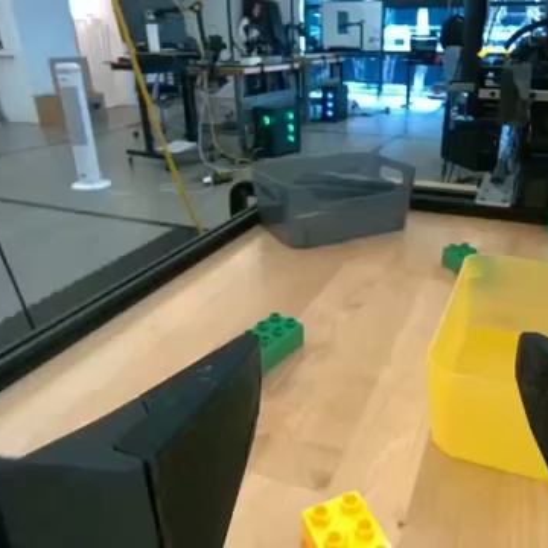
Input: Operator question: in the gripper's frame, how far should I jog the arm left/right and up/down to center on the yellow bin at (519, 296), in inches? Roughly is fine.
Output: 5 inches to the right; 4 inches down
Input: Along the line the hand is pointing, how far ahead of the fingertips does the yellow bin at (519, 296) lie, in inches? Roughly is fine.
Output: 11 inches
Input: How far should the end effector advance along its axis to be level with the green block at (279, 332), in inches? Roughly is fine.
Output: 10 inches
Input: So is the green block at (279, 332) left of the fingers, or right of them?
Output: Left
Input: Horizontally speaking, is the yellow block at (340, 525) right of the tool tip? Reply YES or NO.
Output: NO
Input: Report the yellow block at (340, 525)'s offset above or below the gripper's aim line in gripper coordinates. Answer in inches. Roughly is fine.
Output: 5 inches down
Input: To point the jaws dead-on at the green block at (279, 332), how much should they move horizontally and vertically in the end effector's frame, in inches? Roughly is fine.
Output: 3 inches to the left; 5 inches down
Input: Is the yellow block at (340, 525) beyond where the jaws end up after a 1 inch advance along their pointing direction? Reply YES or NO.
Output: YES
